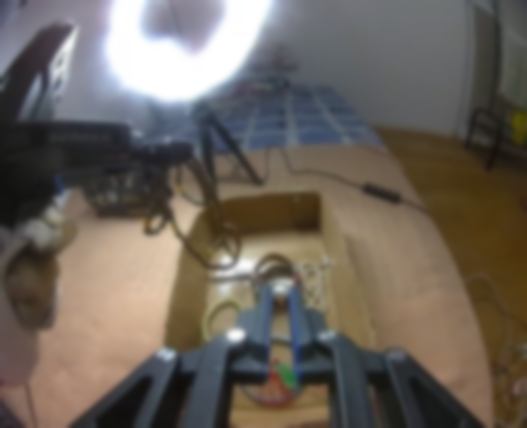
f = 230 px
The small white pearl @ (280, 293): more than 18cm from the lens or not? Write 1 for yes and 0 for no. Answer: 0
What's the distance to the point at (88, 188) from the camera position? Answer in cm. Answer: 40.9cm
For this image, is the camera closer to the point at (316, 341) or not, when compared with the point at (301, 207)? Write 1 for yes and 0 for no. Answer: 1
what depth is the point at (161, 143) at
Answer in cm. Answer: 14.0cm
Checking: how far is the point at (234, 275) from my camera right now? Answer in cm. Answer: 27.5cm
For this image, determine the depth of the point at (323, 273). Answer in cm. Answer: 26.0cm
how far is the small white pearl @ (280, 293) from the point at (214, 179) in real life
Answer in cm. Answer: 28.7cm
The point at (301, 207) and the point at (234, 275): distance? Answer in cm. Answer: 12.5cm
